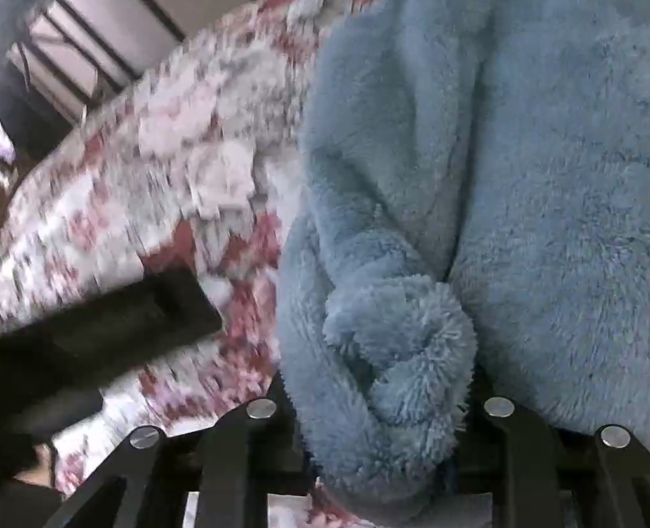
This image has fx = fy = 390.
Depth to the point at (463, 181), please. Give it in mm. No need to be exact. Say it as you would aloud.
One hundred eighteen millimetres.
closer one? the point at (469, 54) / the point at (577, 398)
The point at (577, 398).
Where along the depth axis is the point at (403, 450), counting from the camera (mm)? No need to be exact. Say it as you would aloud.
Sixty-seven millimetres.
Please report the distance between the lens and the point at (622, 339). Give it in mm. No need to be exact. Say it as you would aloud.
Seventy-five millimetres.
